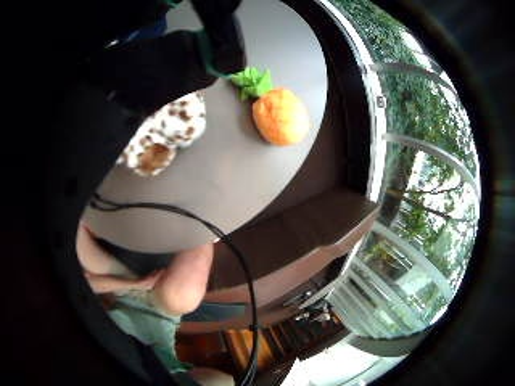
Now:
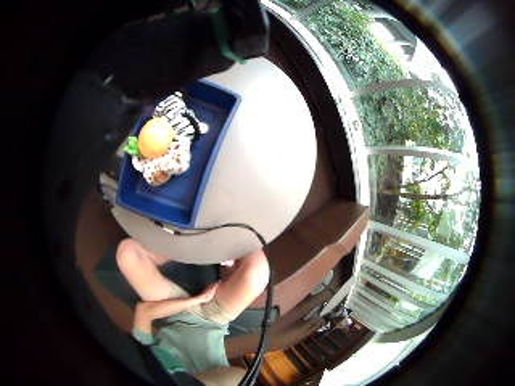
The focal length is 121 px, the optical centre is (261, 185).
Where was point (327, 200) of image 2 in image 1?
[331, 186]
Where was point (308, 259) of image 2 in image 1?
[293, 259]
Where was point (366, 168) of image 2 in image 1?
[383, 156]
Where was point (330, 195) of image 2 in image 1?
[336, 181]
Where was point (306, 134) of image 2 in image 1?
[307, 70]
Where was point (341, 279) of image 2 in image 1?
[330, 272]
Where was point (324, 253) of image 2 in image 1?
[314, 254]
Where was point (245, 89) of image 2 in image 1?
out of view
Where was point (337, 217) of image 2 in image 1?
[339, 211]
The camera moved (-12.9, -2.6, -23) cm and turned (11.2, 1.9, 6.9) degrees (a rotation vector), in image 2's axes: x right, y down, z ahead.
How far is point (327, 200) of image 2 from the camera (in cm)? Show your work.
Same point in image 1: (331, 186)
Lens distortion: too large to triangulate
Depth by eye ≈ 130.6 cm
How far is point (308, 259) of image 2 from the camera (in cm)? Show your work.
Same point in image 1: (293, 259)
Lens distortion: too large to triangulate
Depth by eye ≈ 73.0 cm
